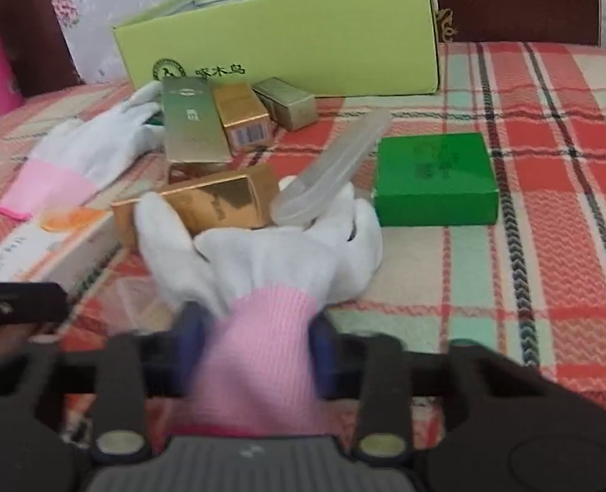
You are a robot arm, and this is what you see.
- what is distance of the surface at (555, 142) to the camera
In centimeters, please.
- About 24.7 cm.
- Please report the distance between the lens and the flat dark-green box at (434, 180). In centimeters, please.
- The depth is 20.9 cm.
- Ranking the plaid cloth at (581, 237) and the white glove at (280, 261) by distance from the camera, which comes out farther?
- The farther one is the plaid cloth.
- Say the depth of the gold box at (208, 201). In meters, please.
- About 0.189 m from the camera.
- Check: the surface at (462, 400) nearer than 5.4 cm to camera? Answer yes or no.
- No.
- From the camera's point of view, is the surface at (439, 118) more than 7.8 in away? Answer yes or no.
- Yes.
